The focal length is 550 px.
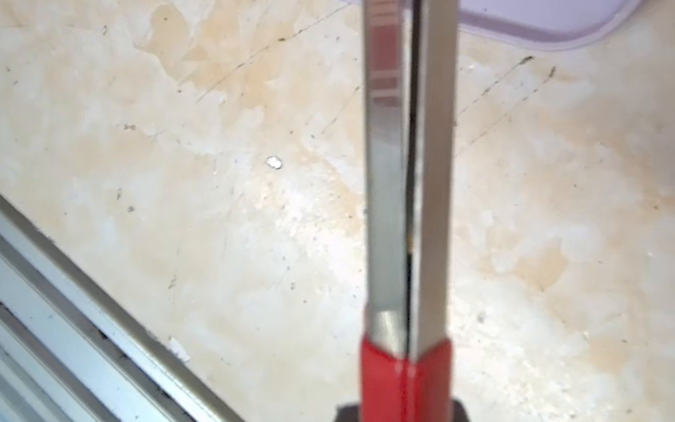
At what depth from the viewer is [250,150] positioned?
261mm

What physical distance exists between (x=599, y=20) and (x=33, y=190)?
29.7 cm

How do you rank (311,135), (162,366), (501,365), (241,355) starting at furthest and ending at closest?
(162,366), (241,355), (311,135), (501,365)

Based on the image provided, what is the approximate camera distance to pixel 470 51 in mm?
212

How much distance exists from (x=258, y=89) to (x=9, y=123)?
0.159 m

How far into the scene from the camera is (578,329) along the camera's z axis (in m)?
0.209

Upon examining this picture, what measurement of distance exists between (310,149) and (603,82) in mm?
125

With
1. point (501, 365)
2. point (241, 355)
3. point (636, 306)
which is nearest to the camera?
point (636, 306)

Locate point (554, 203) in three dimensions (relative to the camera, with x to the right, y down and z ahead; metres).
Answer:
(0.085, -0.003, 0.206)

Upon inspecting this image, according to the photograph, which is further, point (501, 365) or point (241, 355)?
point (241, 355)

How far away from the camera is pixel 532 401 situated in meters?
0.220

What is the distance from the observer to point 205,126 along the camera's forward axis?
0.269 metres

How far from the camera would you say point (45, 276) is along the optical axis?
0.323m

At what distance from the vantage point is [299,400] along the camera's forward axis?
266 mm

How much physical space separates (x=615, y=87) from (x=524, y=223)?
0.196ft

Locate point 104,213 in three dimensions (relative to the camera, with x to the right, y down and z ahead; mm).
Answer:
(-118, -1, 302)

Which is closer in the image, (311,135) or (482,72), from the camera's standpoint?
(482,72)

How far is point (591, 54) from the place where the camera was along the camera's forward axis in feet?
0.631

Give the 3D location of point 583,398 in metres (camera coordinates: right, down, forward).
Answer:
(0.096, 0.066, 0.211)

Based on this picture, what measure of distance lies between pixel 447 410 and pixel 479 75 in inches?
6.69

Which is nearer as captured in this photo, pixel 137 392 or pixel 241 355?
pixel 241 355

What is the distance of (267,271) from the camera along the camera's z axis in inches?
10.41

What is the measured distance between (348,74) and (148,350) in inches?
6.58
